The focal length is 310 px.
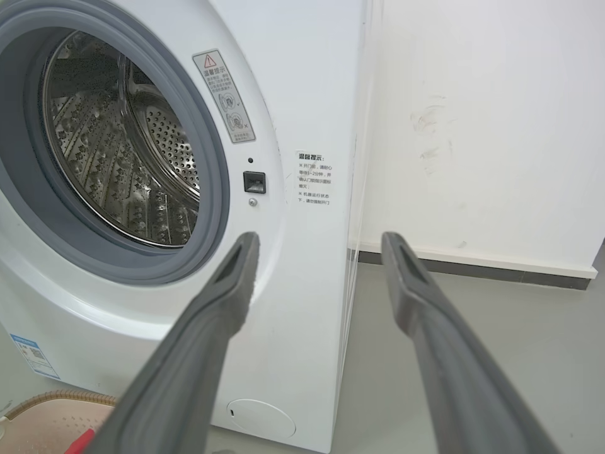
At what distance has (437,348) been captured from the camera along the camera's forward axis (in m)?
0.072

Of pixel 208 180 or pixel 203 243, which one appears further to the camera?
pixel 203 243

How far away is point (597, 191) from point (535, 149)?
206 mm

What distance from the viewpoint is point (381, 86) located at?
77.4 centimetres

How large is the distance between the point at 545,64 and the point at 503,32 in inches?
4.78

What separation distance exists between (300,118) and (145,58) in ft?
0.513

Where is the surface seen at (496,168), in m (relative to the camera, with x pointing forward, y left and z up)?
(0.793, -0.511, 0.154)

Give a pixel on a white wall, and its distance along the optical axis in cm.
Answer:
(512, 126), 74.0 cm

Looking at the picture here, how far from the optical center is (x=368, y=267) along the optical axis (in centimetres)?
101.2

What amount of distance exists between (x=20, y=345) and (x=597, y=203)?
135.6cm

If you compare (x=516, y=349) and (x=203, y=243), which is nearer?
(x=203, y=243)

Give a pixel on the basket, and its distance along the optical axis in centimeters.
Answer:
[51,415], 47.4 centimeters

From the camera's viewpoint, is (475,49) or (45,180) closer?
(45,180)

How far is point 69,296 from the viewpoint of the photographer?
49.0cm

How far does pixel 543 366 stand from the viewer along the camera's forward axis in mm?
667

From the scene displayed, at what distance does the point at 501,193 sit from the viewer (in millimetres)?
817

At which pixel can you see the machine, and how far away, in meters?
[304,315], 0.366 meters

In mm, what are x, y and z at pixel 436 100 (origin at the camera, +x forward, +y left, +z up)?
(759, -335, 317)

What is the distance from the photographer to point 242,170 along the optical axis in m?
0.318

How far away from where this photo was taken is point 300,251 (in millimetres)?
323
